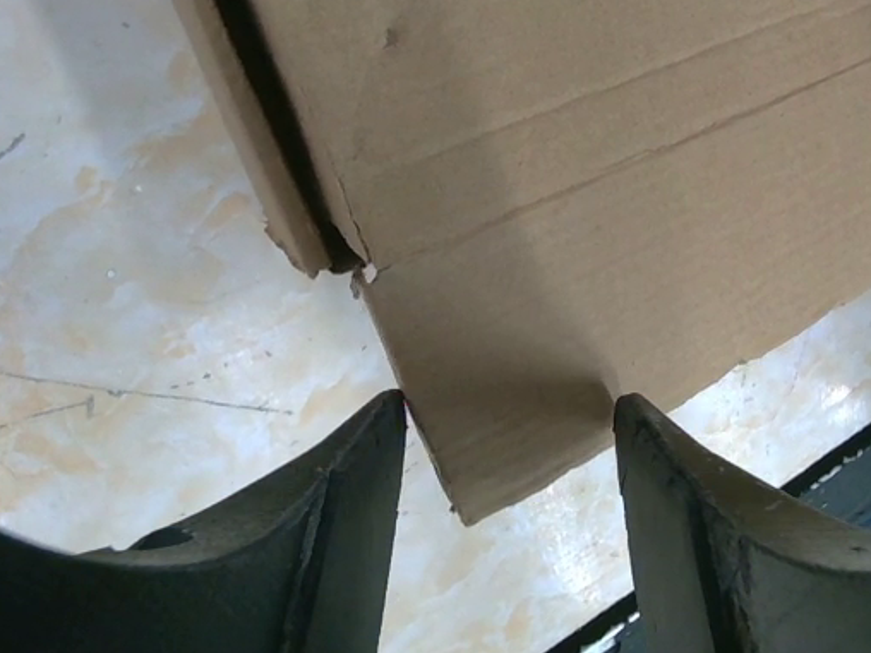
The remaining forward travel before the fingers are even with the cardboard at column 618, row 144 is 3.7 cm.
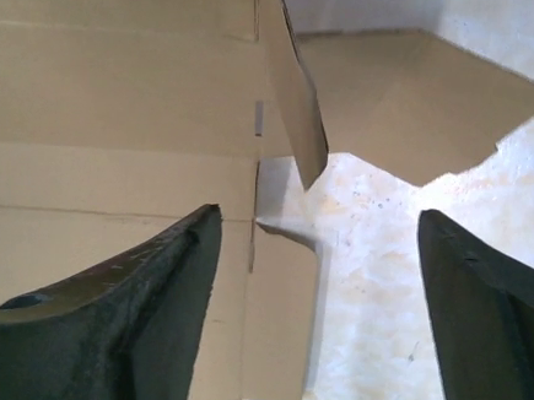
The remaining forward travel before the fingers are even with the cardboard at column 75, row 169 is 14.7 cm.
